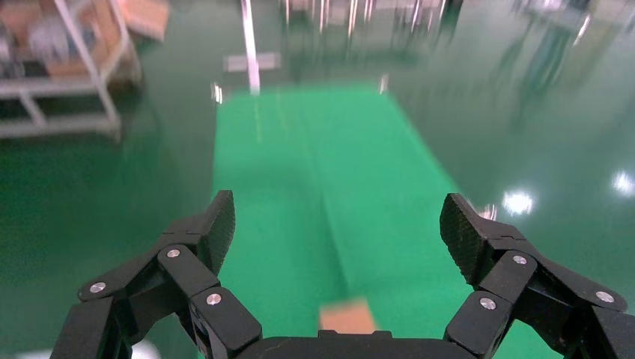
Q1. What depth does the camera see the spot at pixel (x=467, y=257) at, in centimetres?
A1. 12.2 cm.

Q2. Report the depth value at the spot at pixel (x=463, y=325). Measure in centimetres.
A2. 7.4 cm.

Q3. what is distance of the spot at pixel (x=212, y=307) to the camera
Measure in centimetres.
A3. 7.9 cm.

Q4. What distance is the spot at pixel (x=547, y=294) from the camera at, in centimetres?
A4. 9.0 cm.

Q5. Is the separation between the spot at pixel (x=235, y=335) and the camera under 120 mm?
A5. Yes.

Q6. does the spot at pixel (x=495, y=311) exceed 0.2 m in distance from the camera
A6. No.

